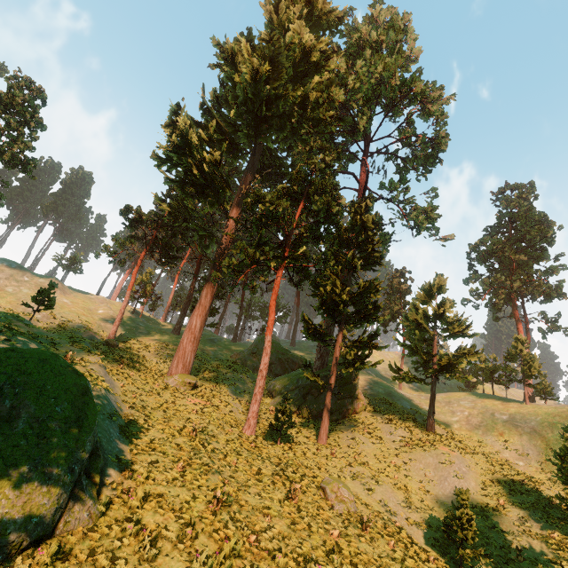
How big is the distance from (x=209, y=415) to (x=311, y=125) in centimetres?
3241

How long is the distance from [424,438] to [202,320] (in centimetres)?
2313

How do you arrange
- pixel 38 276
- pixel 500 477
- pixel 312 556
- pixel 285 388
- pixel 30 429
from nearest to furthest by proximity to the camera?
pixel 30 429 < pixel 312 556 < pixel 500 477 < pixel 285 388 < pixel 38 276

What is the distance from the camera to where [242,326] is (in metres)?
69.3

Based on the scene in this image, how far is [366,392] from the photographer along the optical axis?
1441 inches

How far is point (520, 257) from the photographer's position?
5009cm

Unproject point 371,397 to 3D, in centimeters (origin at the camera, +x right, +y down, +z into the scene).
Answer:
(1093, 1414, 3550)

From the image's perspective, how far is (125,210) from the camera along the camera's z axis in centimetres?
3359

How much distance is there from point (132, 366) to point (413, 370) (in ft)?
230

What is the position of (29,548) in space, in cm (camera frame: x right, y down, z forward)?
(-674, 700, 753)

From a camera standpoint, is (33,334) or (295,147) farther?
(295,147)

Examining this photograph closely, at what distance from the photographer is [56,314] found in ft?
102

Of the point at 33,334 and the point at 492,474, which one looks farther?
the point at 492,474

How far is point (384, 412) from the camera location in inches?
1232

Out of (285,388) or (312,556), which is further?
(285,388)

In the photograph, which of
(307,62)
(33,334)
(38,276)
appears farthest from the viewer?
(38,276)

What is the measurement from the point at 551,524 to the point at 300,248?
982 inches

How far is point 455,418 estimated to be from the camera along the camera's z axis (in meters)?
34.5

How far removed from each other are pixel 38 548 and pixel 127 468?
4313 millimetres

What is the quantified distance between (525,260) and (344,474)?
54295 mm

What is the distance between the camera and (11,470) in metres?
7.78

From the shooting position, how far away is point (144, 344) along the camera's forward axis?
33.8m

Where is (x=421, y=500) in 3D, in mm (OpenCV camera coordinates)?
(8857, 14016, 18344)
